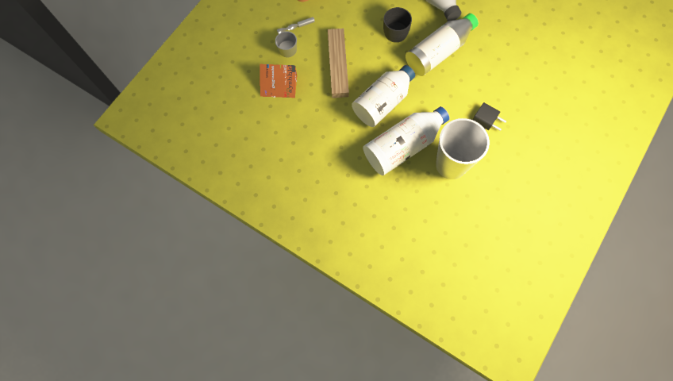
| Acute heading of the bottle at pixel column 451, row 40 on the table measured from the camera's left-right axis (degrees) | 40 |
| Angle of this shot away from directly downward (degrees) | 18 |
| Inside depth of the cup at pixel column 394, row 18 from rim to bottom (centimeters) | 4 |
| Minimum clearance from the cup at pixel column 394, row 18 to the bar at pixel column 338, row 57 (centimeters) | 8 |
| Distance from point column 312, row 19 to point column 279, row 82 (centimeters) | 16 |
